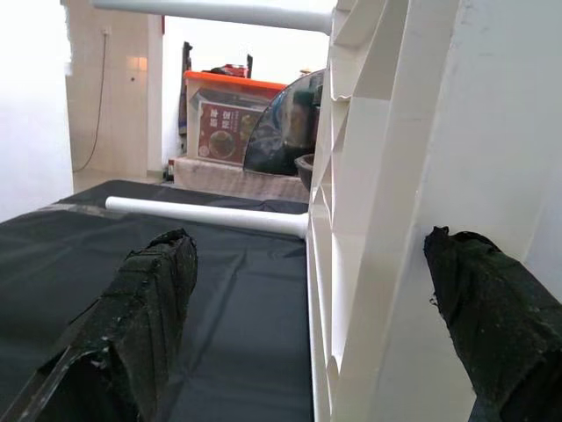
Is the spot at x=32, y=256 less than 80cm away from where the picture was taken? Yes.
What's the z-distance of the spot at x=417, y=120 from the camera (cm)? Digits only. 9.3
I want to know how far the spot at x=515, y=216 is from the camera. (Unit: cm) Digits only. 9.7
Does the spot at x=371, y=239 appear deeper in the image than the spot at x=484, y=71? Yes.
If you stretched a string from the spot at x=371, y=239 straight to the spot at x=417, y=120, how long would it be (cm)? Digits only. 3.7
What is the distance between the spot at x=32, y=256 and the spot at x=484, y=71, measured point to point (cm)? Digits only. 56.0
